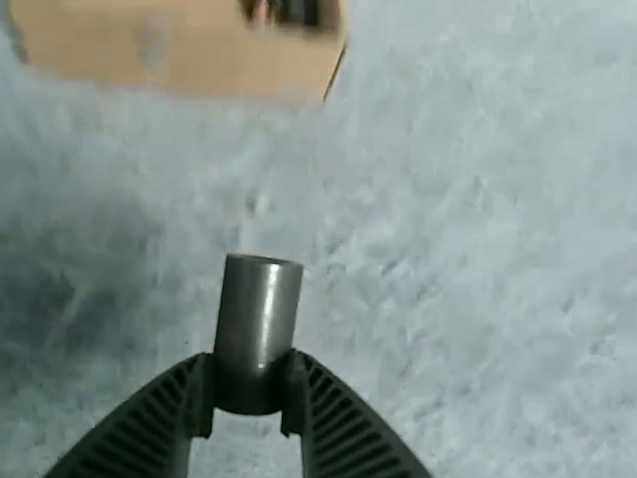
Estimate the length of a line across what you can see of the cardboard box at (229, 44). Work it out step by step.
Actual size ≈ 14.9 cm
Edges: (21, 44), (344, 44)
Size in the image = 344 - 21 = 323 px
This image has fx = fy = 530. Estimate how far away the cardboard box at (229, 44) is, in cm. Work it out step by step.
Distance = focal length × actual size / size in the image = 530 × 14.9 / 323 = 24.4 cm
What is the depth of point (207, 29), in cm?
23.2
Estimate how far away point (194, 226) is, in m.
0.24
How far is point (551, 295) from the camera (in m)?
0.27
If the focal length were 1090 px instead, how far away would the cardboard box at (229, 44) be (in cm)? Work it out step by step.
Distance = focal length × actual size / size in the image = 1090 × 14.9 / 323 = 50.3 cm
